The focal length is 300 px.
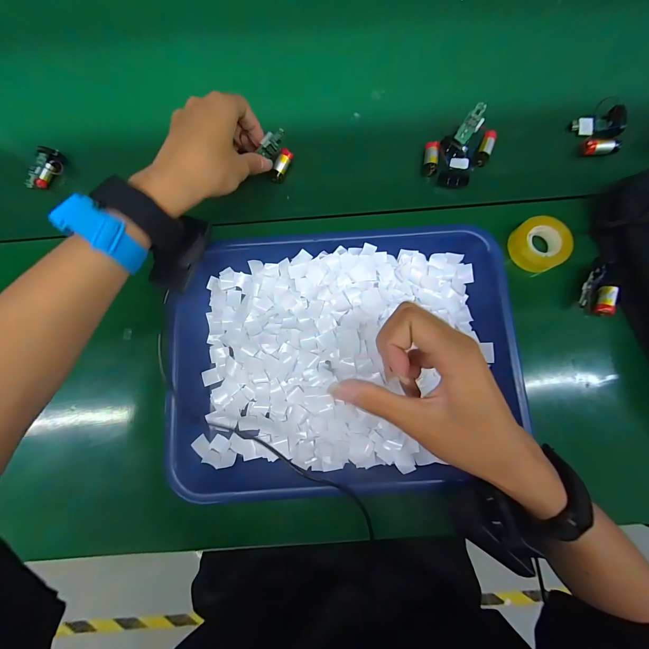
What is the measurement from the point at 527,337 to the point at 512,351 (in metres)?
0.103

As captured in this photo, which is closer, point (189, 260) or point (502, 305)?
point (189, 260)

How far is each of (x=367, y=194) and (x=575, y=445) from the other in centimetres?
40.2

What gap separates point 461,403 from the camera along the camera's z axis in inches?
6.98

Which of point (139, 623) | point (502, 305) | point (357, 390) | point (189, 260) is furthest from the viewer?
point (139, 623)

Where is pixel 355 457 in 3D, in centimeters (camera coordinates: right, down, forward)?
(3.0, 12.8, 28.5)

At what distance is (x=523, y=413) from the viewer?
275 millimetres

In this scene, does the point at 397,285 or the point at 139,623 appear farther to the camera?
the point at 139,623

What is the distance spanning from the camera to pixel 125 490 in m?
0.307

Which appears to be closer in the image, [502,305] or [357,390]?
[357,390]

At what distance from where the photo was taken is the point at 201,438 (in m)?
0.297

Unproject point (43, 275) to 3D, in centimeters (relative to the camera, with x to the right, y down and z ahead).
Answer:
(-18.2, -3.2, 19.3)

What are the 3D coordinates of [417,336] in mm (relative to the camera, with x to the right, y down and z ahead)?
(57, 7, 184)

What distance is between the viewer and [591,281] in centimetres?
31.4

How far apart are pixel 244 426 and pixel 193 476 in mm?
62

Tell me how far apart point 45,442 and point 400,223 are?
48.8cm

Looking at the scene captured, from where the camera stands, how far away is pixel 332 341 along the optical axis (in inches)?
11.65

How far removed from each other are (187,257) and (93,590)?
1.317m

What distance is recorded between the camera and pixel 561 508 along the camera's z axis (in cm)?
19.5

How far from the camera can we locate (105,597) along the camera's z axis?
971 mm

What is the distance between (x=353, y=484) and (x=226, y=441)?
0.440ft

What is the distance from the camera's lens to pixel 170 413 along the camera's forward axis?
281mm

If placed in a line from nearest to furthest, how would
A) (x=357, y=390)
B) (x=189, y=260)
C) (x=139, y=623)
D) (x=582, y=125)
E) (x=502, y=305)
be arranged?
1. (x=357, y=390)
2. (x=189, y=260)
3. (x=502, y=305)
4. (x=582, y=125)
5. (x=139, y=623)
